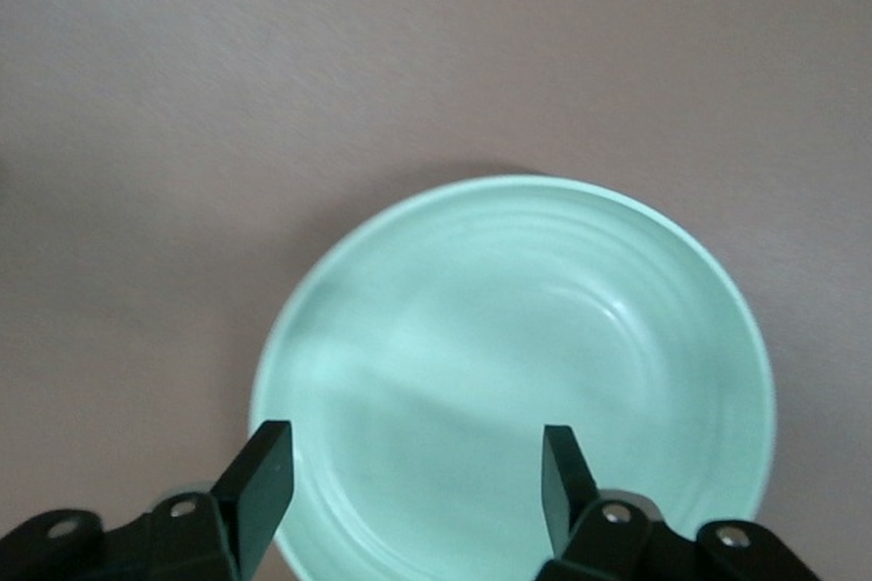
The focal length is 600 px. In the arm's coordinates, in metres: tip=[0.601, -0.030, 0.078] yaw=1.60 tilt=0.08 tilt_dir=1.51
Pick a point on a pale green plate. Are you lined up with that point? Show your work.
Pale green plate: at (574, 318)
Going straight down, the gripper lands at: (414, 379)
Offset right in the picture ≈ 0.067 m
Offset up in the picture ≈ 0.023 m
Picture right, in the arm's axes = (cos(yaw), sin(yaw)) = (cos(1.60), sin(1.60)) = (-0.029, 1.000)
Picture up, in the arm's axes = (-sin(yaw), cos(yaw)) = (-1.000, -0.029)
Move = offset right × picture right + offset up × picture up = 0.067 × (-0.029, 1.000) + 0.023 × (-1.000, -0.029) = (-0.025, 0.066) m
Goal = tip + move = (0.601, -0.030) + (-0.025, 0.066) = (0.576, 0.036) m
Distance to move = √((-0.025)² + 0.066²) = 0.071 m
Lined up (within 0.02 m)? 0.071 ≥ 0.02, so no
